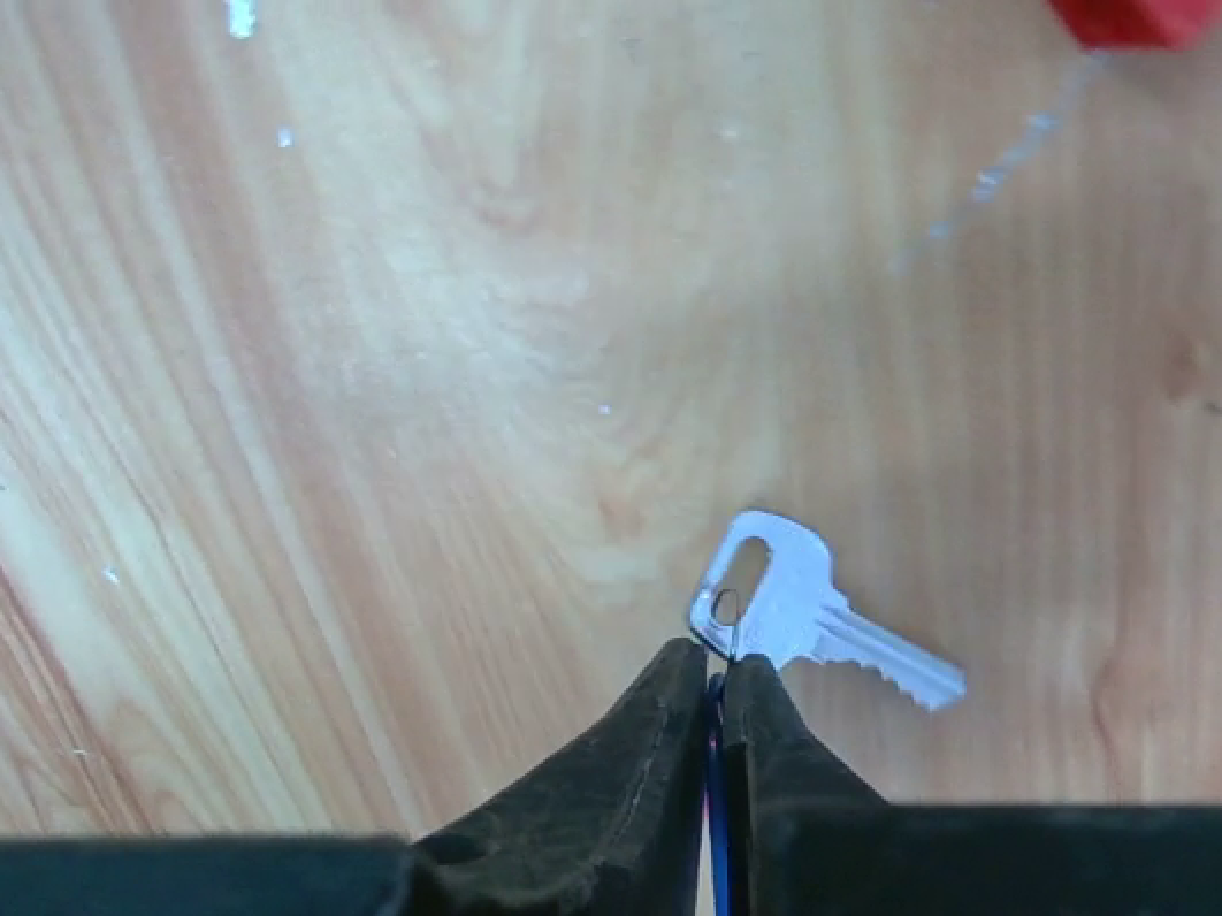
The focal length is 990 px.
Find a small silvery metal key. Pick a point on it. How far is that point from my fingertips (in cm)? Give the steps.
Where the fingertips would meet: at (714, 666), depth: about 14.9 cm
Small silvery metal key: at (802, 622), depth: about 16.8 cm
Ahead = object depth - fingertip depth = 16.8 - 14.9 = 1.9 cm
Right of the fingertips: about 1.4 cm
Down from the fingertips: about -0.5 cm
Straight-line distance = sqrt(ahead^2 + right^2 + down^2) = sqrt(1.9^2 + 1.4^2 + (-0.5)^2) = 2.4 cm
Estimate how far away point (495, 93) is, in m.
0.132
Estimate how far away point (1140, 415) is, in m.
0.153
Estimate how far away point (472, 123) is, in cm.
13.3
